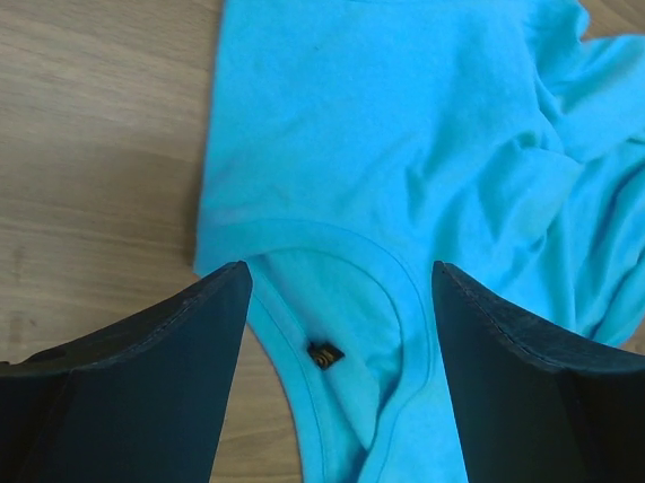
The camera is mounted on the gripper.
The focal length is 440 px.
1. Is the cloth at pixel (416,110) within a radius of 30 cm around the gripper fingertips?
Yes.
